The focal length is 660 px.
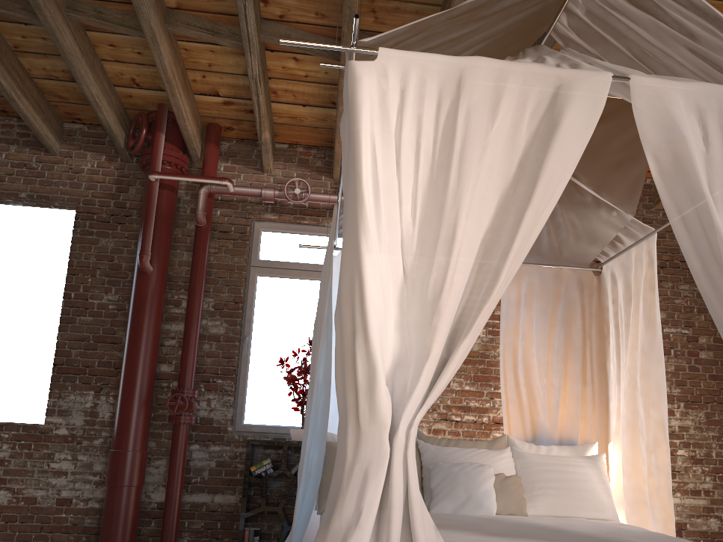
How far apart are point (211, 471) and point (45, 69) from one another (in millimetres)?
3228

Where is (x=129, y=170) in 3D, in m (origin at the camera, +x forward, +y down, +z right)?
(5.71, -0.84, -1.94)

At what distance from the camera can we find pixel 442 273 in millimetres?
1989

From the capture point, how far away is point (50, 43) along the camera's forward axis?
474 cm

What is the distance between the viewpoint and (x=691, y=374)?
558 cm

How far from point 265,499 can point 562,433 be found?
225 cm

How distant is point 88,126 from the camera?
19.0 ft

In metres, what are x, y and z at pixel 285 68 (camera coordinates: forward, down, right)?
(4.82, -1.42, -0.54)

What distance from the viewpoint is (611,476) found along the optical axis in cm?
396

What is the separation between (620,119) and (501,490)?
210 cm

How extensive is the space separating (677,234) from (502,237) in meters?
0.60

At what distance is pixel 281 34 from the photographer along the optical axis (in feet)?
14.3

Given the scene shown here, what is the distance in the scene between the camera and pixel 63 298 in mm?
5399

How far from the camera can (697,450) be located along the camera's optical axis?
542 centimetres

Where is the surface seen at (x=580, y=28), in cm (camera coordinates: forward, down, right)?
(283, -102, 92)

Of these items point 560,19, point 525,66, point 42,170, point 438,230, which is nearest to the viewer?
point 438,230

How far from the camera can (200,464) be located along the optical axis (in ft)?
16.9

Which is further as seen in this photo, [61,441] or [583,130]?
[61,441]

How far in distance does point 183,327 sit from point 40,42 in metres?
2.23

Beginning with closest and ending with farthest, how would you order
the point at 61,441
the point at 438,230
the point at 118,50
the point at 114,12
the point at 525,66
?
the point at 438,230, the point at 525,66, the point at 114,12, the point at 118,50, the point at 61,441

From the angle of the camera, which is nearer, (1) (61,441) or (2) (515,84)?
(2) (515,84)

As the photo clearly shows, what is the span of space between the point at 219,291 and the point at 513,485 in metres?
2.95

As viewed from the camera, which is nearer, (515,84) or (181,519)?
(515,84)
